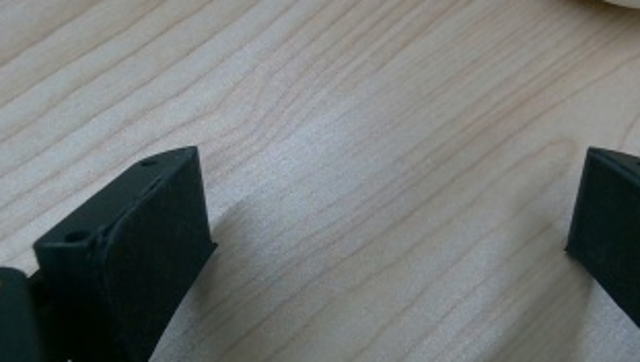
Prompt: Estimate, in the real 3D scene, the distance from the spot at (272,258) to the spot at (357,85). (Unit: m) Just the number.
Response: 0.052

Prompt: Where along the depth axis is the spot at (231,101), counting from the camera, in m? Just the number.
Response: 0.122

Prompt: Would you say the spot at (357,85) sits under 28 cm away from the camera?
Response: Yes

